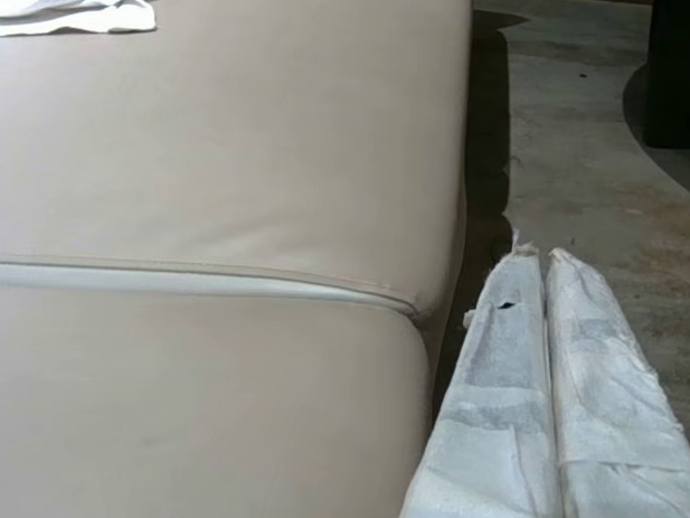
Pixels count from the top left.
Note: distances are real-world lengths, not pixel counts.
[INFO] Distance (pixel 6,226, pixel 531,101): 1316 mm
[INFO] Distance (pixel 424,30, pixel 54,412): 602 mm
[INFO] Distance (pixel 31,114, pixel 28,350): 293 mm
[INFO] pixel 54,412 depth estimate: 412 mm
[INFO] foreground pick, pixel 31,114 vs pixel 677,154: Pixel 31,114
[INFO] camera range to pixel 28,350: 454 mm
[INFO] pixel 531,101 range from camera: 1643 mm
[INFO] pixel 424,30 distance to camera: 842 mm
